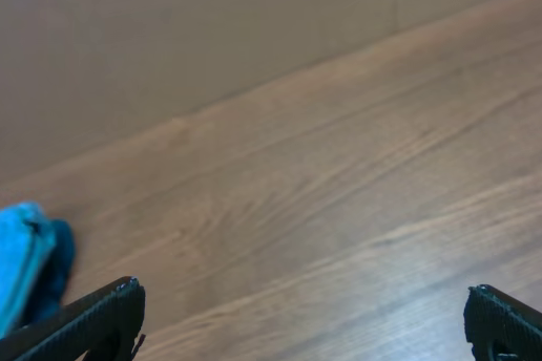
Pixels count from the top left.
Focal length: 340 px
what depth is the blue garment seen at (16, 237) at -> Roughly 36.7 cm
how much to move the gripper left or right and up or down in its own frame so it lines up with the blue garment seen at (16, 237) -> 31.8 cm left and 15.0 cm down
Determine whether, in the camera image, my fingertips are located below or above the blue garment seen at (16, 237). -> Below
